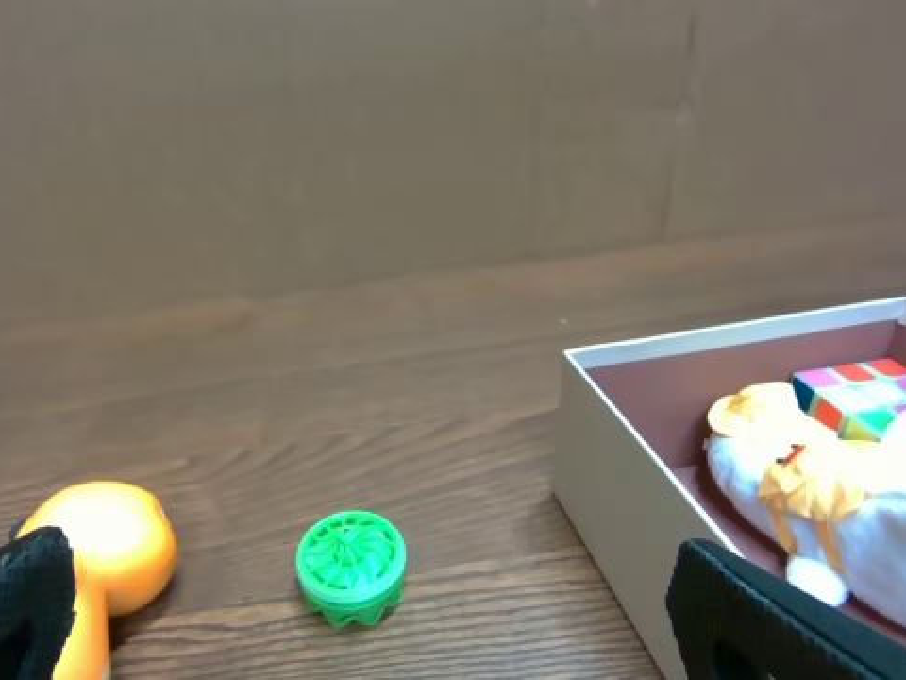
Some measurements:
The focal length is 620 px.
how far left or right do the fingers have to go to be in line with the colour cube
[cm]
23.8 right
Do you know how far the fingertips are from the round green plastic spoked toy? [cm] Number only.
20.3
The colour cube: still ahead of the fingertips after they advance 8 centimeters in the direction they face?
Yes
